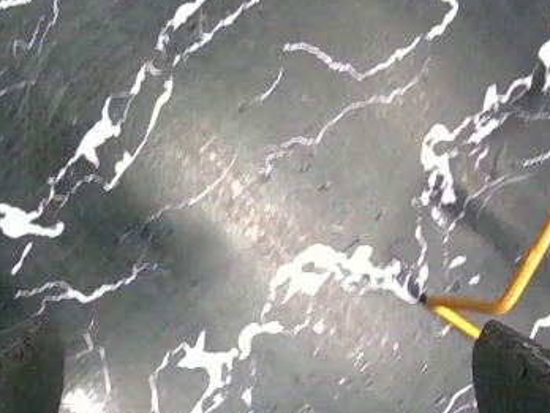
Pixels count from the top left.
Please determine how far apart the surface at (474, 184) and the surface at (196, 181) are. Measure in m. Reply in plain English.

From the surface at (474, 184) to the surface at (196, 181) it is 0.115m.

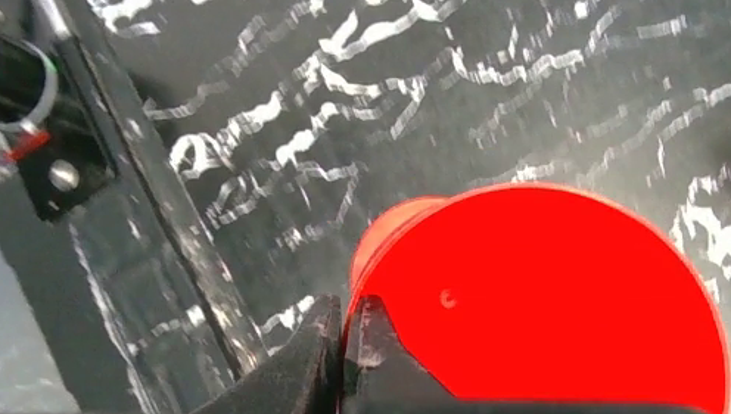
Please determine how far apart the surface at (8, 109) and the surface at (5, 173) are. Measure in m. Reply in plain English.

From the surface at (8, 109) to the surface at (5, 173) it is 0.069m.

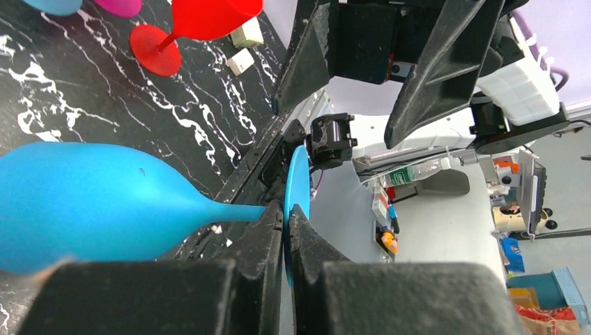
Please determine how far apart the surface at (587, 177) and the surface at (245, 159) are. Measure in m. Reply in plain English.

From the surface at (587, 177) to the surface at (245, 159) it is 3.084m.

